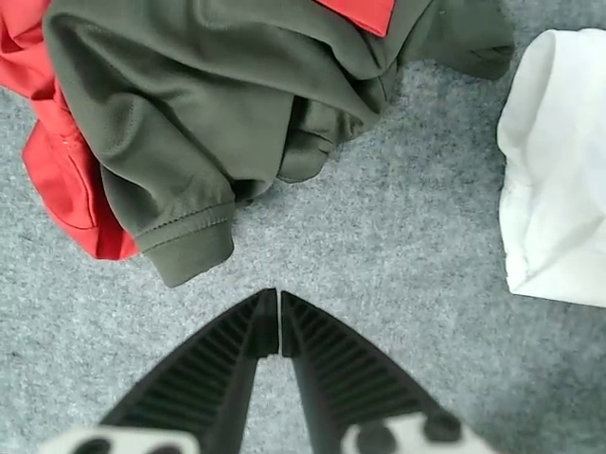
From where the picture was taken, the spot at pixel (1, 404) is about 29.2 cm away.
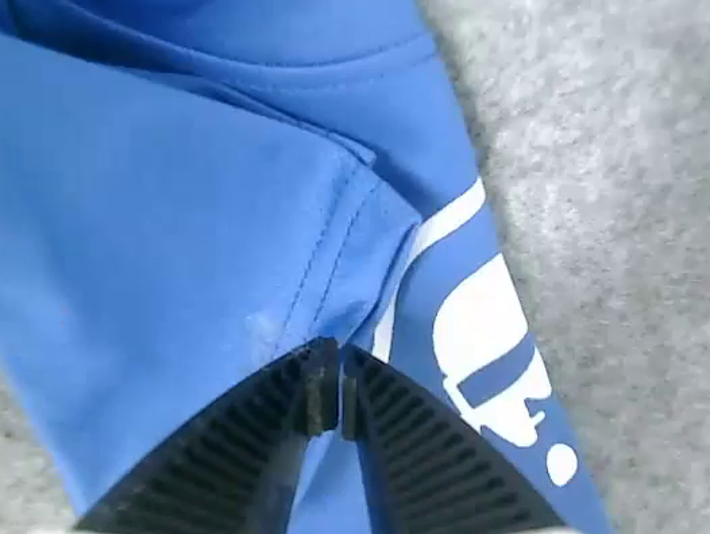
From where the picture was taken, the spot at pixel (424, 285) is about 14.1 cm away.
